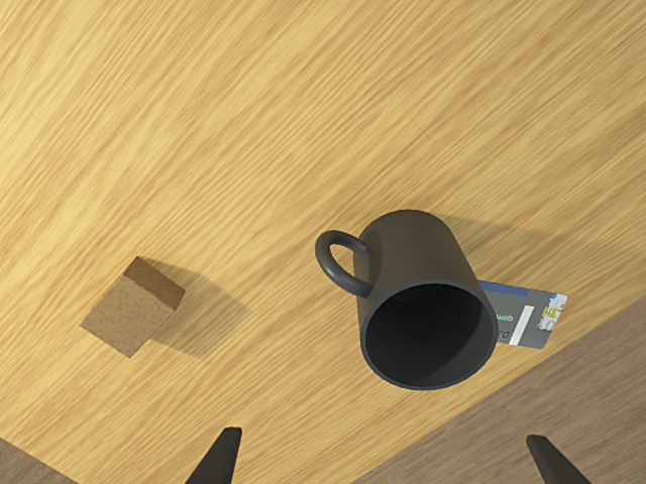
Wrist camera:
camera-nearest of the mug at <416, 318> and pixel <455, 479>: mug at <416, 318>
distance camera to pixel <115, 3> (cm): 30.1
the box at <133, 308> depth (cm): 36.3
